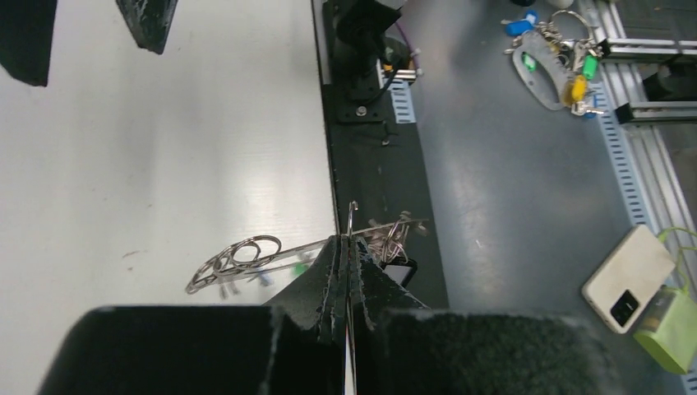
For my lab report, what is the width of the white phone (cm)?
8.6
what is distance of the white phone to the camera
[cm]
50.4
